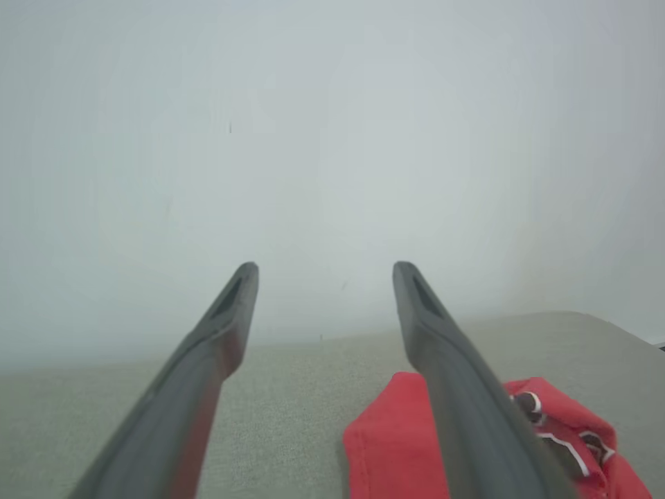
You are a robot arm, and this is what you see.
Need depth of the surface at (289,75) from the camera. Round it.
=> 18 inches
Need depth of the surface at (34,303) from the camera. Round it.
=> 17 inches
Need depth of the surface at (208,198) from the camera. Round it.
=> 18 inches
Need depth of the surface at (487,435) from the camera. Round it.
=> 2 inches
Need depth of the surface at (519,320) from the camera. Round it.
=> 22 inches
Need depth of the surface at (120,95) from the camera. Round it.
=> 16 inches
Say the depth of the surface at (321,280). Round it.
=> 22 inches
